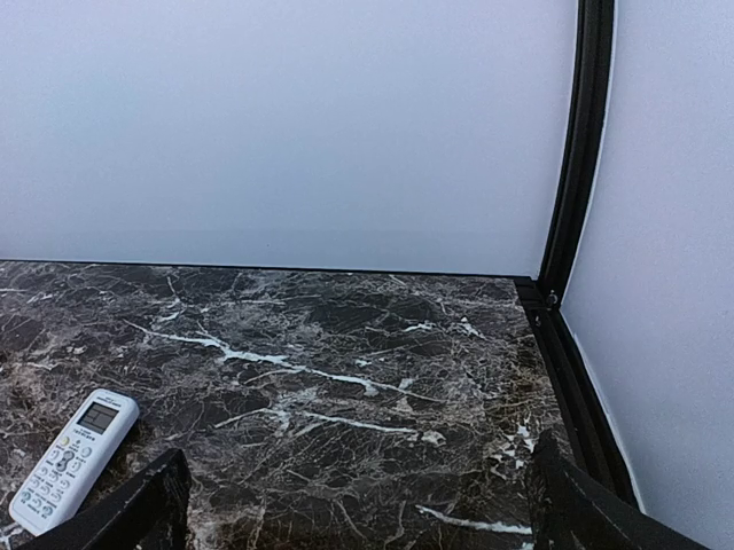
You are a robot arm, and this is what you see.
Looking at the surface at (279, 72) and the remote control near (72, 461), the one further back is the surface at (279, 72).
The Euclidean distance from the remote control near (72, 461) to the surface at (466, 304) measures 378 millimeters.
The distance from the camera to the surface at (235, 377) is 311 millimeters.
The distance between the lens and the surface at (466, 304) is 394 millimeters.
